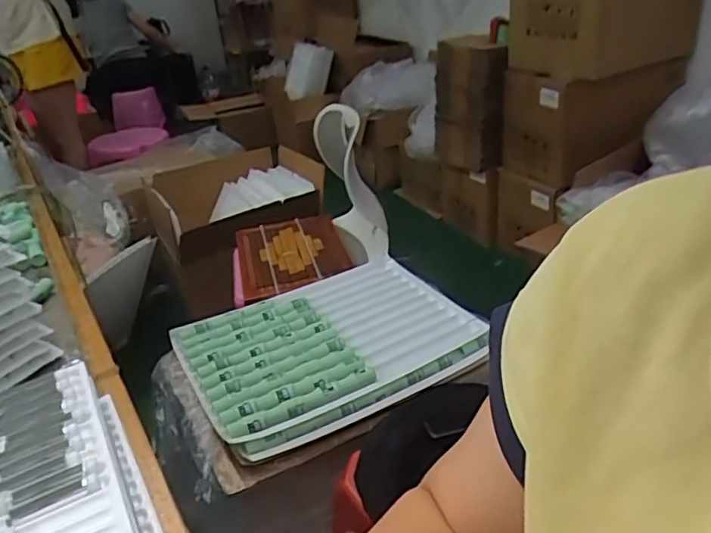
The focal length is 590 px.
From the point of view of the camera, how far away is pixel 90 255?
5.604 feet

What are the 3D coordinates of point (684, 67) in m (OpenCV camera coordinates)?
(1.055, -0.638, 1.905)

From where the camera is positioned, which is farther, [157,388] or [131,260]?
[131,260]

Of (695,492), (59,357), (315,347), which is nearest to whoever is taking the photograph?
(695,492)

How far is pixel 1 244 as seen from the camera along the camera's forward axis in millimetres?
648

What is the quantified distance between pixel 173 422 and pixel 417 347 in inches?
16.42

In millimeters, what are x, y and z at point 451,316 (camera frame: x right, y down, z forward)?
(163, 84, 1010)

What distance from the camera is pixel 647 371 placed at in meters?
0.215

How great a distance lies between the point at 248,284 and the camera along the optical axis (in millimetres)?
1290

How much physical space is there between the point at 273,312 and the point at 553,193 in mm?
1291

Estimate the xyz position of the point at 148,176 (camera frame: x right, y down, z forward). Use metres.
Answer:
(-0.708, -0.307, 2.034)

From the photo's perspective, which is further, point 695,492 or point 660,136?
point 660,136

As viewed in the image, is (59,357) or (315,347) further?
(315,347)

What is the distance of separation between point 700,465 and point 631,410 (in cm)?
2.8

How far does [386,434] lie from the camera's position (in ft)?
2.502

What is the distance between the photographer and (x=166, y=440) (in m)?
0.991

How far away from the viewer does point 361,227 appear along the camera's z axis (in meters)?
1.483

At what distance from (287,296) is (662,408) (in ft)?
3.062

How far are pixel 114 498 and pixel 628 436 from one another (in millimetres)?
367

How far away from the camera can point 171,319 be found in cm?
229.7

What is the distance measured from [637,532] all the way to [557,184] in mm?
1939

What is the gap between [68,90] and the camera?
2496 millimetres

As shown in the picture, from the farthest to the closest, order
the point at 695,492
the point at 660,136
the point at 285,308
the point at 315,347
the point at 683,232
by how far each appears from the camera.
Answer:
the point at 660,136
the point at 285,308
the point at 315,347
the point at 683,232
the point at 695,492
